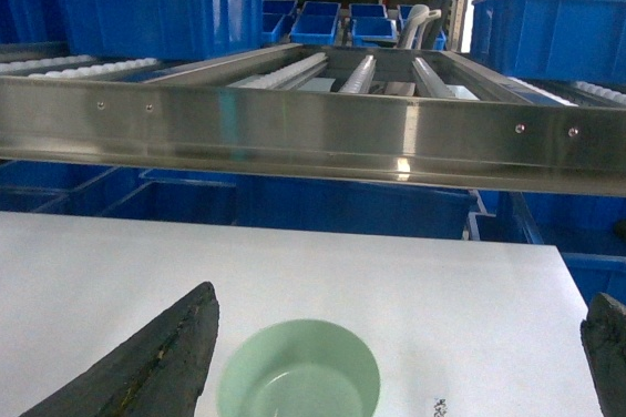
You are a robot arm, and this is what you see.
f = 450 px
Q1. Splitting the image down the middle and listing items per half, on which half's list, right or left, does the small printed code tag at <435, 406> appear?
[A] left
[B] right
A1. [B]

Q2. If the small printed code tag at <435, 406> were pushed to the right in the image, would it end up nearer the photo's centre?
[A] no
[B] yes
A2. [A]

